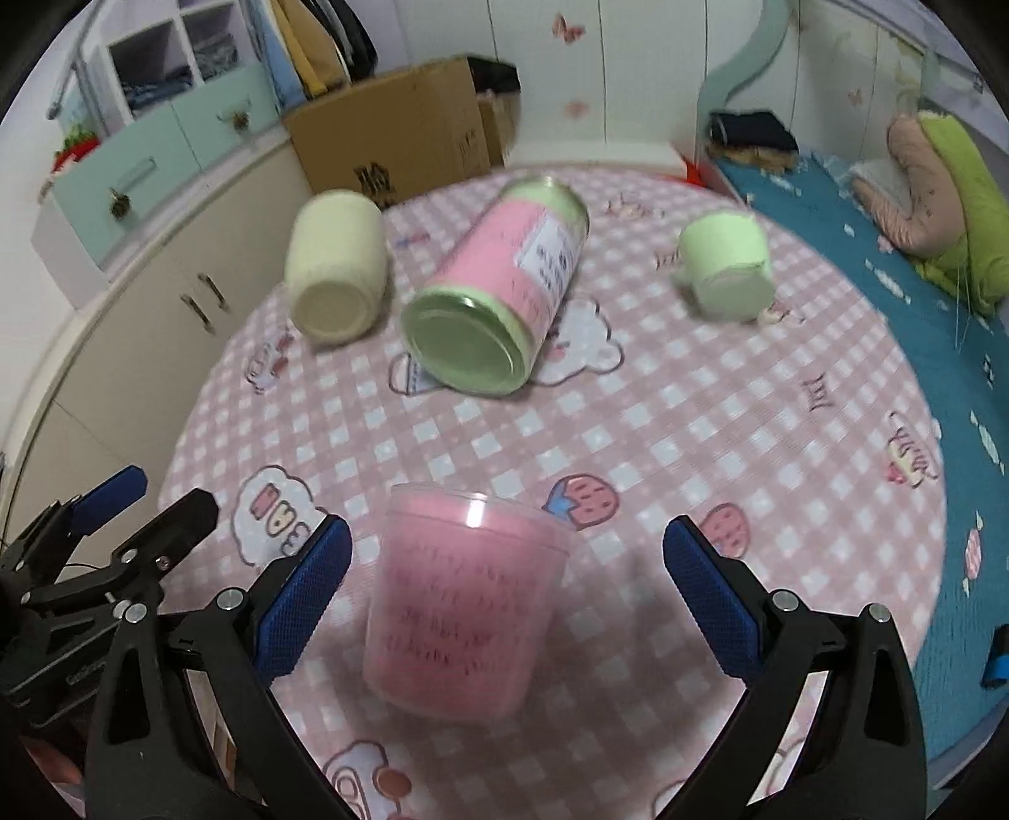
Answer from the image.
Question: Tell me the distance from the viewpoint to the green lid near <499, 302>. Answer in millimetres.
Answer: 160

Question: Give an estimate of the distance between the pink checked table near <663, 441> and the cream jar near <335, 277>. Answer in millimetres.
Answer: 202

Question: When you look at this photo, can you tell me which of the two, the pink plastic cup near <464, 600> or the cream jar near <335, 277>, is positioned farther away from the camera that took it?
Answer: cream jar

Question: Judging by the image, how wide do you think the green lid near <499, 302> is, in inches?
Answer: 2.6

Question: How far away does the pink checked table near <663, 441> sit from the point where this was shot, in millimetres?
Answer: 176

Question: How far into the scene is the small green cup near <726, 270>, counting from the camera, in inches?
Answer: 7.0

